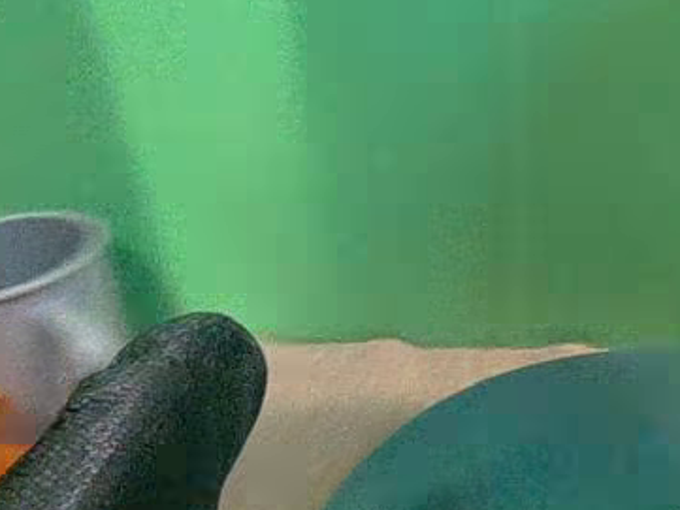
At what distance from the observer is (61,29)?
0.336 m

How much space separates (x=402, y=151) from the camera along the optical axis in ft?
1.056

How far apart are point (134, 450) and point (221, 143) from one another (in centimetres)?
28.1

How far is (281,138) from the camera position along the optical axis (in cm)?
33.3

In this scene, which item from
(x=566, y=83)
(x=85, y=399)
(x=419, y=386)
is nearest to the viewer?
(x=85, y=399)

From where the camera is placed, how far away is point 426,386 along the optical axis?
1.126ft

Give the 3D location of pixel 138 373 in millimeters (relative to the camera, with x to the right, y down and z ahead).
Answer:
(-21, 12, 82)

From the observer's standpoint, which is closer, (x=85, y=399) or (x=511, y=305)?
(x=85, y=399)

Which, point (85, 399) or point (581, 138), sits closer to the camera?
point (85, 399)

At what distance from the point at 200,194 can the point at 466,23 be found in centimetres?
13.9

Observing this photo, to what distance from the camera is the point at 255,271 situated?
1.193 feet

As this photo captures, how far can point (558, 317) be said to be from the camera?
0.336m

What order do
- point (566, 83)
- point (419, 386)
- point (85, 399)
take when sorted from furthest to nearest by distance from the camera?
1. point (419, 386)
2. point (566, 83)
3. point (85, 399)

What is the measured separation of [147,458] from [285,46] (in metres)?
0.265

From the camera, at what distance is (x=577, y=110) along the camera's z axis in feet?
0.971

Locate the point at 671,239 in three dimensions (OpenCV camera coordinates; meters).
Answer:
(0.139, -0.007, 0.308)

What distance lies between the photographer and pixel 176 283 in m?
0.376

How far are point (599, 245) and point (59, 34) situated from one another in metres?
0.242

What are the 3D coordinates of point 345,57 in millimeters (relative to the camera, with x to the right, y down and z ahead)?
(3, -79, 312)

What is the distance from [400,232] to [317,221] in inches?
1.47

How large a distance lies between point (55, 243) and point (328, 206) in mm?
119

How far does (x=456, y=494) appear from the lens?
0.744 ft

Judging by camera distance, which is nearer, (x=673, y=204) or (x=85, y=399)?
(x=85, y=399)
